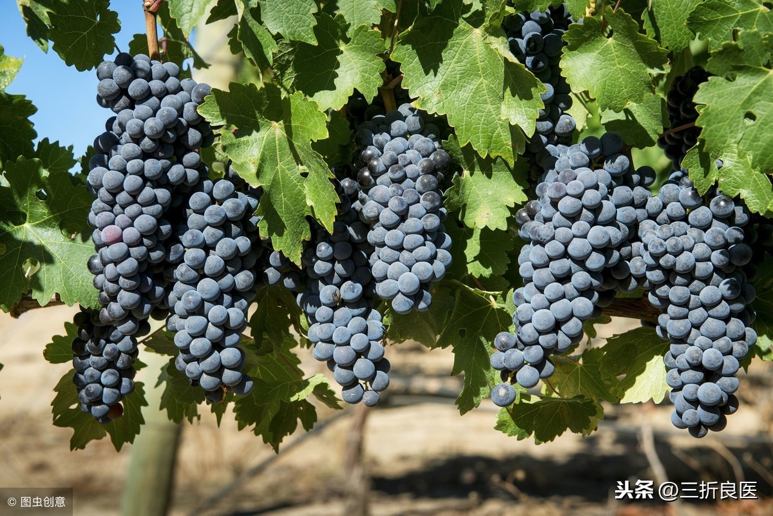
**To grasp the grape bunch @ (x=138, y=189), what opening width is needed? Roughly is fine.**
~3 inches

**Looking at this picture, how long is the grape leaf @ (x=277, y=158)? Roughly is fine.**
~5 inches

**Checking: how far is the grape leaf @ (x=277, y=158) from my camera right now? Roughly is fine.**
~30 inches

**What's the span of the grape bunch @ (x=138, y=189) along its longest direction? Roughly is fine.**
~10 inches

